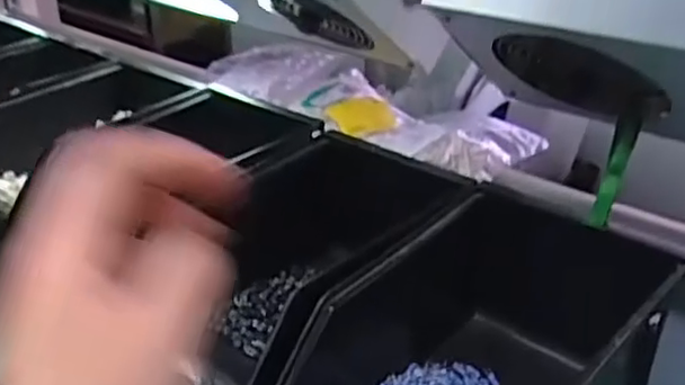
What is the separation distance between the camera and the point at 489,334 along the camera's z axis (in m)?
0.57

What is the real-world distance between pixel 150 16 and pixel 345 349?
2.48m

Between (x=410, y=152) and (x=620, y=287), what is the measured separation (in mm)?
245

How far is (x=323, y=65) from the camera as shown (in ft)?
3.02

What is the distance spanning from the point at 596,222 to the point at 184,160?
1.033 feet

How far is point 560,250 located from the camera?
21.66 inches

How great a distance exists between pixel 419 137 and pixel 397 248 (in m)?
0.29

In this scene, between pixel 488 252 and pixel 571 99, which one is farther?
pixel 488 252

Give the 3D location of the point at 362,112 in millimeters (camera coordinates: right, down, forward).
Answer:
(22, -88, 793)

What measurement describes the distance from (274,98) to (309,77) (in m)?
0.05

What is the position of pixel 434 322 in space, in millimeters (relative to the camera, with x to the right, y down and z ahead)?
(74, 104, 580)

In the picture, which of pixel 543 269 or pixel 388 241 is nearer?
pixel 388 241

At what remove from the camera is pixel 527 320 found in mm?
562

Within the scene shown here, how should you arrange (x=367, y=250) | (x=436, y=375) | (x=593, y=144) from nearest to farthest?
(x=367, y=250) → (x=436, y=375) → (x=593, y=144)

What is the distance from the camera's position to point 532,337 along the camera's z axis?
1.832 ft

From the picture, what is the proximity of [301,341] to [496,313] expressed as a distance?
0.674 feet

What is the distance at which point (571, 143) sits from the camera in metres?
1.94

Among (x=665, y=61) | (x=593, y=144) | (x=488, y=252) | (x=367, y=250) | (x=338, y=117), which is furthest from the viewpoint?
(x=593, y=144)

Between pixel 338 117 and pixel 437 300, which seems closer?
pixel 437 300

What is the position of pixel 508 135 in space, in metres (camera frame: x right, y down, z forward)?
(0.175, -0.060, 0.765)

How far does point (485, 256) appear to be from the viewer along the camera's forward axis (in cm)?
57.3

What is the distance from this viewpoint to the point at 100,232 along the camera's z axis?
0.699 ft

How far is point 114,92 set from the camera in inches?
33.50
